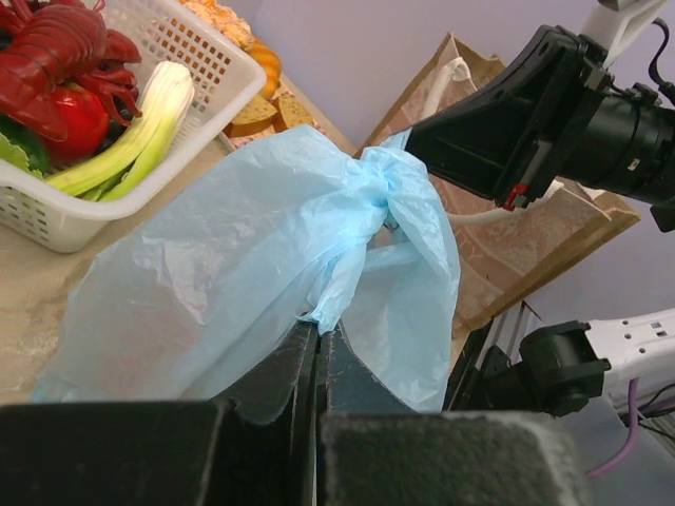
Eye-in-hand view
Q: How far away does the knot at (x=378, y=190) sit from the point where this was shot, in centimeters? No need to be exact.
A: ~17 centimeters.
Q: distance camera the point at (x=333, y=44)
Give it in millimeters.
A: ~775 millimeters.
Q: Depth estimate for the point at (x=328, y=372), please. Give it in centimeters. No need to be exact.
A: ~9 centimeters.
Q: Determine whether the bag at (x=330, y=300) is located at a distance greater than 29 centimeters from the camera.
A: No.
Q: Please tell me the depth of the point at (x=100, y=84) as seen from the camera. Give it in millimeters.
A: ~351 millimeters.
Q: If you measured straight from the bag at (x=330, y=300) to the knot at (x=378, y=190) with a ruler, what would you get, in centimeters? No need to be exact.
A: ~5 centimeters.
